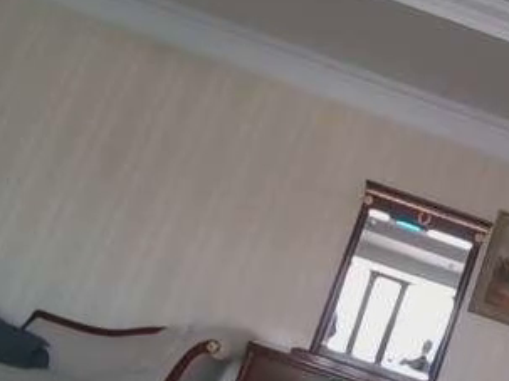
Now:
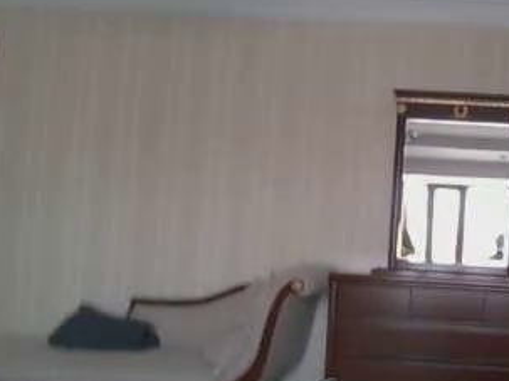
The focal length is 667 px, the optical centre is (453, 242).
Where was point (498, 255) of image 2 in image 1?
[420, 363]
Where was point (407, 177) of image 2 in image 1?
[355, 259]
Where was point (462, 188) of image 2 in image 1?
[404, 284]
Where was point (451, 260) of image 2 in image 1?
[372, 358]
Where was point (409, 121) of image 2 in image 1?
[372, 212]
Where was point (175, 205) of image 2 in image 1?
[114, 229]
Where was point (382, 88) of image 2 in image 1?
[355, 175]
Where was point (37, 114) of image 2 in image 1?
[4, 101]
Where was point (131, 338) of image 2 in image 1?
[19, 352]
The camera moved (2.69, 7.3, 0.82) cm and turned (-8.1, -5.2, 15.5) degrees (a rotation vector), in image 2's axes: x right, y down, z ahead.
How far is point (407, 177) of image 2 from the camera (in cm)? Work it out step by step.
In image 1: (355, 259)
Lens distortion: small
With the camera's turn undone = (355, 259) rotated by (8.1, 5.2, -15.5) degrees = (411, 183)
Disparity in y = 183 - 177 = 6 px, too small to triangulate
Depth by eye ≈ 364.0 cm
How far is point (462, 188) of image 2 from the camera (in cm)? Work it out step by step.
In image 1: (404, 284)
Lens distortion: small
With the camera's turn undone = (404, 284) rotated by (8.1, 5.2, -15.5) degrees = (464, 194)
Disparity in y = 194 - 188 = 6 px, too small to triangulate
Depth by eye ≈ 363.9 cm
